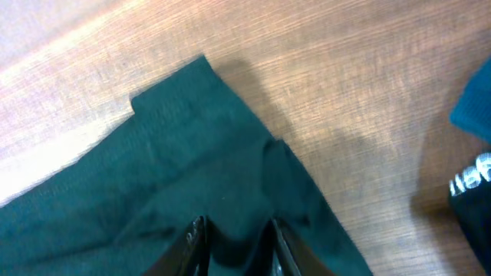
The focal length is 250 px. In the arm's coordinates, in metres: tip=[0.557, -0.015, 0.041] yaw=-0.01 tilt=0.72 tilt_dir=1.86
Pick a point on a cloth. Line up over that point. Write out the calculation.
Cloth: at (192, 161)
Going straight down, the gripper lands at: (264, 219)
Gap right in the picture ≈ -0.045 m
Gap up in the picture ≈ 0.035 m
Picture right, in the arm's axes = (cos(yaw), sin(yaw)) = (cos(-0.01), sin(-0.01)) = (1.000, -0.010)
Picture up, in the arm's axes = (-sin(yaw), cos(yaw)) = (0.010, 1.000)
Move = gap right × picture right + gap up × picture up = -0.045 × (1.000, -0.010) + 0.035 × (0.010, 1.000) = (-0.045, 0.035) m
Target = tip + move = (0.557, -0.015) + (-0.045, 0.035) = (0.512, 0.020) m
Distance to move = √((-0.045)² + 0.035²) = 0.057 m
Lined up already (within 0.02 m)? 0.057 ≥ 0.02, so no
